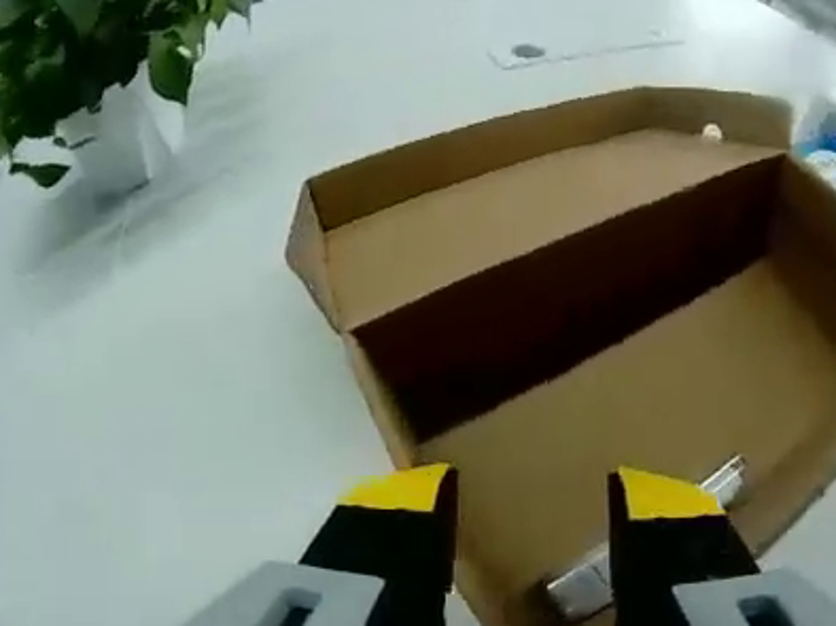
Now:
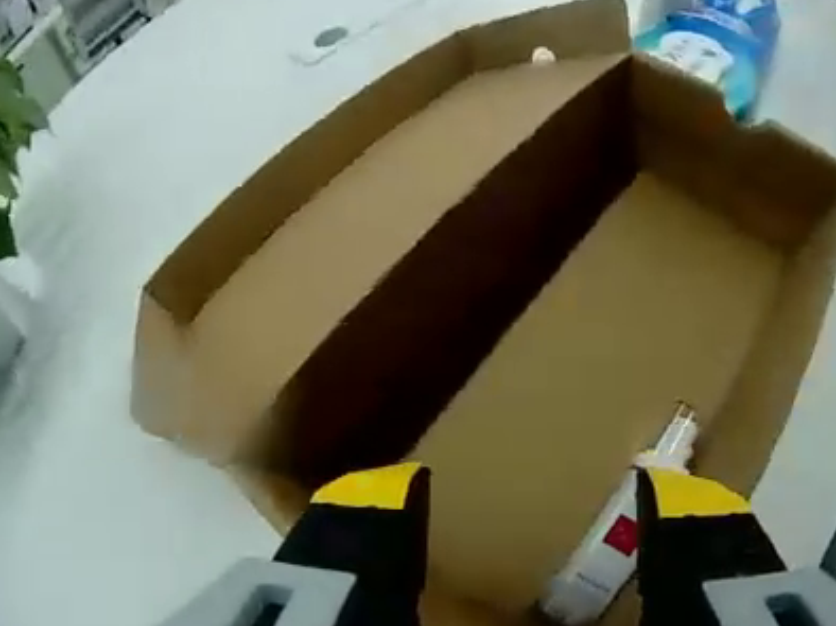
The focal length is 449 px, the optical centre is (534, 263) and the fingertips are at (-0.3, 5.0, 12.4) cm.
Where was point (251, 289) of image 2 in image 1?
[394, 228]
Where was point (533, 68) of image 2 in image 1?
[702, 140]
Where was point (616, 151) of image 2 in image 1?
[750, 231]
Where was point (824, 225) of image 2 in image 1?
out of view
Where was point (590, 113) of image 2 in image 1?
[740, 191]
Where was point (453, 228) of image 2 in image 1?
[586, 243]
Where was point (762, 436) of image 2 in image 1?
[787, 507]
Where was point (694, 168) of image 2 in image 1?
[808, 267]
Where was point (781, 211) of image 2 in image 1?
out of view
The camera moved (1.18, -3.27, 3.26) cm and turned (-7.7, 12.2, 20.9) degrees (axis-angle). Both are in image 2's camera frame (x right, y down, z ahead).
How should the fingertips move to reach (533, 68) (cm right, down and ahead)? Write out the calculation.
Same point in image 1: (702, 140)
Lens distortion: too large to triangulate
Depth by eye ≈ 28.4 cm
Right of the camera ≈ -0.1 cm
Down from the camera ≈ -13.2 cm
Offset = (right, down, depth) − fingertips = (-0.1, -13.2, 28.4) − (-0.3, 5.0, 12.4) = (0.2, -18.2, 16.0) cm
Between the fingers? no
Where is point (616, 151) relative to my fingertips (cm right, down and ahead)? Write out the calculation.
Same point in image 1: (750, 231)
Lens distortion: too large to triangulate
Depth by eye ≈ 28.6 cm
Right of the camera ≈ 5.4 cm
Down from the camera ≈ -7.4 cm
Offset = (right, down, depth) − fingertips = (5.4, -7.4, 28.6) − (-0.3, 5.0, 12.4) = (5.7, -12.4, 16.2) cm
Between the fingers? no
